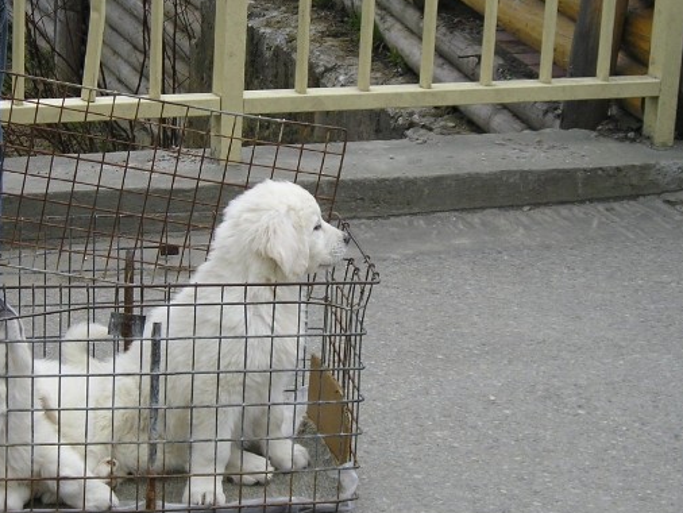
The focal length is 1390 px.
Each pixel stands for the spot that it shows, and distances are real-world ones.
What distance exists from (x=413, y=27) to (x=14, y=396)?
5312 mm

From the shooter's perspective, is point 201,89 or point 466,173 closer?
point 466,173

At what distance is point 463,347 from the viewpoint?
15.2 ft

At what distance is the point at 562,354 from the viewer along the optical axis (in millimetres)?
4582

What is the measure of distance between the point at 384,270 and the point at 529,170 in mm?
987

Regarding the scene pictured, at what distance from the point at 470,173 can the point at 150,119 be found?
4.66 ft

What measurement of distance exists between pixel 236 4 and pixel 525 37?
2405 millimetres

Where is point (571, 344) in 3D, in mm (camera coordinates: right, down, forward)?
(768, 295, 4665)

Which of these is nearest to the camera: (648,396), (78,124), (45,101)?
(648,396)

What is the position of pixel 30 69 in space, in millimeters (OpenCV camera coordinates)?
(-1957, -1176, 8742)

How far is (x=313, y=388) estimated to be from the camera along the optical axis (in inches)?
158

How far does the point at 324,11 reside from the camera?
9048 mm

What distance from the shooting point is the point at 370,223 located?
18.8ft

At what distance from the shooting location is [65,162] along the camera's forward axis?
19.2ft

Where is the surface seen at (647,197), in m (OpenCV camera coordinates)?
(1.34, -0.26, 6.12)

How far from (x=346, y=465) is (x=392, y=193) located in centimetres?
234

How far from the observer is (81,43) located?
856 cm

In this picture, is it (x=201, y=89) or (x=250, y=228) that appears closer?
(x=250, y=228)

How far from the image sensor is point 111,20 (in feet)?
36.1

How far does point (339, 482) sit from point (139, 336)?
0.80 m

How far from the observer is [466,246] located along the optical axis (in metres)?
5.57

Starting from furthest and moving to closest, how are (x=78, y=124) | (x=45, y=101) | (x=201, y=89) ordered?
(x=201, y=89) > (x=78, y=124) > (x=45, y=101)
